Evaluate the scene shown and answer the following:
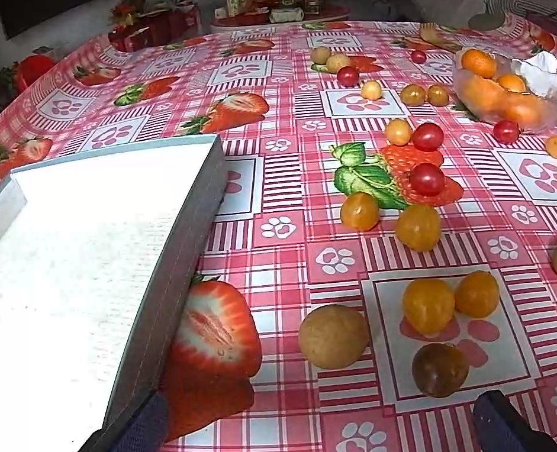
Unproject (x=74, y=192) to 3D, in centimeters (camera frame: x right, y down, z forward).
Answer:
(-16.7, -3.3, 26.7)

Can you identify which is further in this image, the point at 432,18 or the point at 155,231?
the point at 432,18

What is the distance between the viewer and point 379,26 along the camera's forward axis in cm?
57.8

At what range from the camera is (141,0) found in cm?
313.5

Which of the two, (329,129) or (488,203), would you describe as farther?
(329,129)

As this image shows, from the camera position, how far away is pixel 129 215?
23.3cm

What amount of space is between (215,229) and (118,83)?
0.417 metres

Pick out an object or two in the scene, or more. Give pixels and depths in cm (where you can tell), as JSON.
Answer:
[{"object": "dark tomato", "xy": [440, 370], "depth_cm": 12.0}, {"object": "strawberry-print tablecloth", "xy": [315, 450], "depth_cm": 11.8}, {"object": "glass bowl", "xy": [544, 116]}]

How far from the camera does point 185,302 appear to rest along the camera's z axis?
17.9 centimetres

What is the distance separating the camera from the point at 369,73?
391 millimetres

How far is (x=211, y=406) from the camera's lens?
137 mm

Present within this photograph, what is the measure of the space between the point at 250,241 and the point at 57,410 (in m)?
0.138

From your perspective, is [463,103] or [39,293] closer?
[39,293]

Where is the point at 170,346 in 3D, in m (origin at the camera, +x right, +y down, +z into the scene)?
(-0.052, 0.055, 0.161)

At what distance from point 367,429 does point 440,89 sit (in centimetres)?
30.4

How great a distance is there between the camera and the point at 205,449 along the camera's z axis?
12.3cm

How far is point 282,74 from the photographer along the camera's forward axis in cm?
40.5
